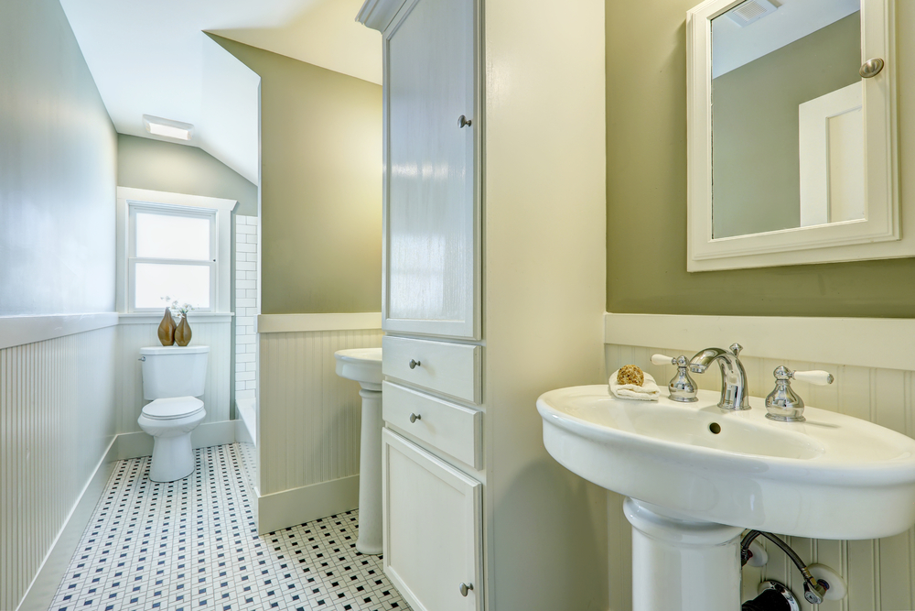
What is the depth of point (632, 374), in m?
1.04
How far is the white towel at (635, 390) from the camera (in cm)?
99.5
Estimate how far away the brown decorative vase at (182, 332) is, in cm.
303.7
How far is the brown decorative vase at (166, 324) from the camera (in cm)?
299.6
